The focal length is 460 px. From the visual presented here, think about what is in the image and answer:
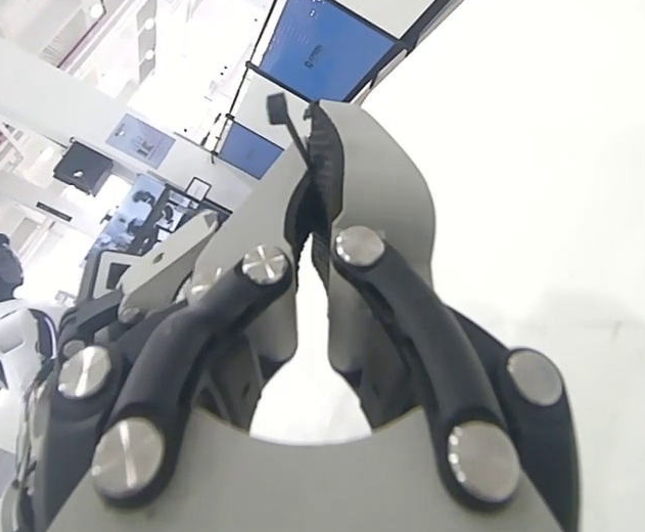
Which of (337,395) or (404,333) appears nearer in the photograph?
(404,333)

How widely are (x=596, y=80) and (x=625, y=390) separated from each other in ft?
0.518

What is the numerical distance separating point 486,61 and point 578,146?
7.05 inches

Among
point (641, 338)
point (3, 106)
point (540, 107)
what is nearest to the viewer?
point (641, 338)

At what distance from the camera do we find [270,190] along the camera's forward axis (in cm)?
11.0

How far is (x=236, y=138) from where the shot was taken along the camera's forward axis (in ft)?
13.234

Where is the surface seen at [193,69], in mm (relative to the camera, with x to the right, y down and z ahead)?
(-1550, -2347, 5088)

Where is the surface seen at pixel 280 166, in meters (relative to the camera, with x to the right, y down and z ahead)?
(-0.011, -0.027, 0.116)

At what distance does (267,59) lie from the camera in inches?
114.24

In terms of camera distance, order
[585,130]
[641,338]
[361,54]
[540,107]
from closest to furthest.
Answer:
1. [641,338]
2. [585,130]
3. [540,107]
4. [361,54]

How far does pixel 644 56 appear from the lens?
0.642ft

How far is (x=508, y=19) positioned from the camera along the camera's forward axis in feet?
1.143

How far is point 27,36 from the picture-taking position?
3.924 meters

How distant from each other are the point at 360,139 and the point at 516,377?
0.061 meters

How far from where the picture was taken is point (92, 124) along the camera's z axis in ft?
11.773

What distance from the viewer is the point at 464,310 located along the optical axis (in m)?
0.267

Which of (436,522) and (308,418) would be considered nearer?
(436,522)

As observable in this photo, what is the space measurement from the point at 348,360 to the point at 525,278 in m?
0.158

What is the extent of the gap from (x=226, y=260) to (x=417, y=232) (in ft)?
0.134

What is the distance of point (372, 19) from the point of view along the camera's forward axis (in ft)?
7.494

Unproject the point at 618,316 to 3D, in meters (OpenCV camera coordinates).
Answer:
(0.110, 0.017, 0.174)

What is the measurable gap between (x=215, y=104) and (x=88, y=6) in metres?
1.615

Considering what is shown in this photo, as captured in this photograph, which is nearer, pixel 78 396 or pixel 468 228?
pixel 78 396
